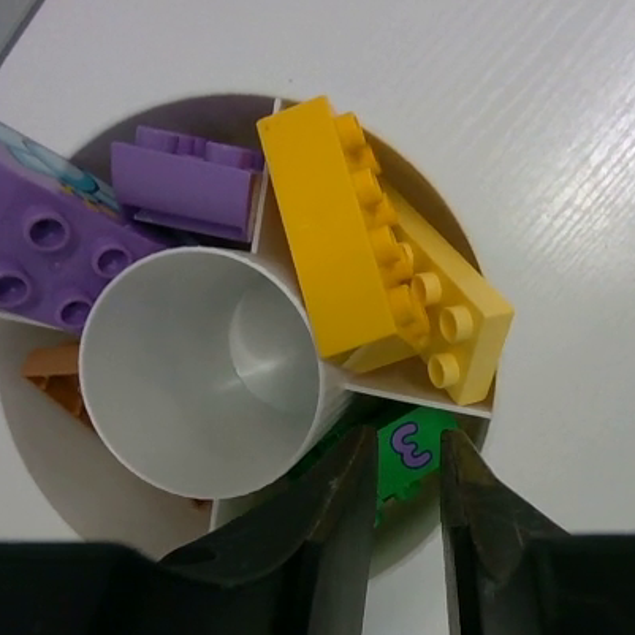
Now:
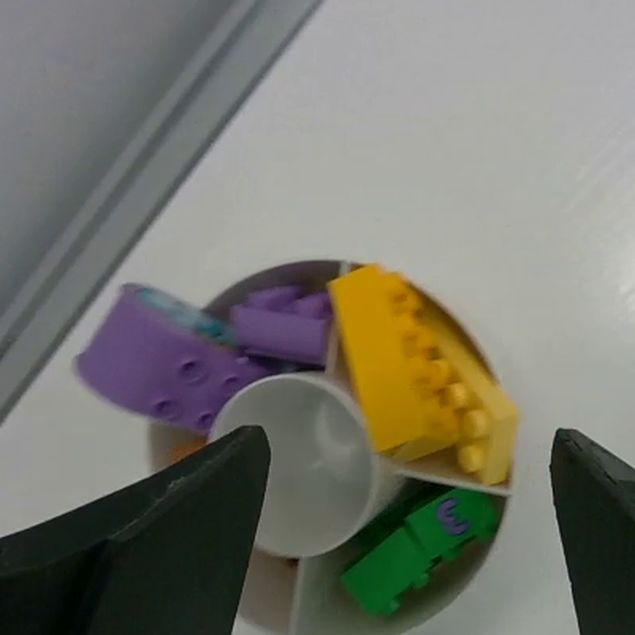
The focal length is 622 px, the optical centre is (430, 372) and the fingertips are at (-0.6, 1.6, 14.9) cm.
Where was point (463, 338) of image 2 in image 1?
[435, 212]
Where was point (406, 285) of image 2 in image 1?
[364, 133]
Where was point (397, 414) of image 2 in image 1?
[356, 306]
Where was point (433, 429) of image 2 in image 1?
[402, 329]
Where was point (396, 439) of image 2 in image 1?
[354, 340]
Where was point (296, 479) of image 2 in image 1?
[211, 398]
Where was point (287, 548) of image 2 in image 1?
[196, 490]
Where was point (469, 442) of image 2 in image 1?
[443, 349]
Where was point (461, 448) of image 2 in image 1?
[431, 358]
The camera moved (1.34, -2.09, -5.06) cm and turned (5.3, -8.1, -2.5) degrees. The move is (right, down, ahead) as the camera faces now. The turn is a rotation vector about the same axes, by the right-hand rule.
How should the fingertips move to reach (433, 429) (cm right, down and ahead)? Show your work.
In image 1: (402, 329)
Lens distortion: small
Corrected for the turn = (402, 329) rotated by (-5.3, 8.1, 2.5) degrees = (491, 387)
Disparity in x = 491 − 433 = 58 px
Pixels from centre = 491 − 430 = 61 px
Depth = (focal length × move right − pixels from centre × move ahead) ÷ disparity = (622 × 1.34 − 61 × (-5.06)) ÷ 58 = (833.48 − (-308.66)) ÷ 58 = 1142.14 ÷ 58 = 19.7 cm
Right of the camera = (x − centre x) × depth ÷ focal length = (433 − 430) × 19.7 ÷ 622 = 0.1 cm
Down from the camera = (y − centre y) × depth ÷ focal length = (429 − 372) × 19.7 ÷ 622 = 1.8 cm
From the fingertips = (right, down, depth) − fingertips = (0.1, 1.8, 19.7) − (-0.6, 1.6, 14.9) = (0.7, 0.2, 4.8) cm
Between the fingers? no
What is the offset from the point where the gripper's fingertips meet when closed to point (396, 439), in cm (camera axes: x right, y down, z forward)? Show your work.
In image 1: (354, 340)
Lens distortion: small
Corrected for the turn = (354, 340) rotated by (-5.3, 8.1, 2.5) degrees = (443, 396)
Disparity in x = 443 − 396 = 47 px
Pixels from centre = 443 − 430 = 13 px
Depth = (focal length × move right − pixels from centre × move ahead) ÷ disparity = (622 × 1.34 − 13 × (-5.06)) ÷ 47 = (833.48 − (-65.78)) ÷ 47 = 899.26 ÷ 47 = 19.1 cm
Right of the camera = (x − centre x) × depth ÷ focal length = (396 − 430) × 19.1 ÷ 622 = -1.0 cm
Down from the camera = (y − centre y) × depth ÷ focal length = (439 − 372) × 19.1 ÷ 622 = 2.1 cm
From the fingertips = (right, down, depth) − fingertips = (-1.0, 2.1, 19.1) − (-0.6, 1.6, 14.9) = (-0.4, 0.5, 4.2) cm
Between the fingers? no
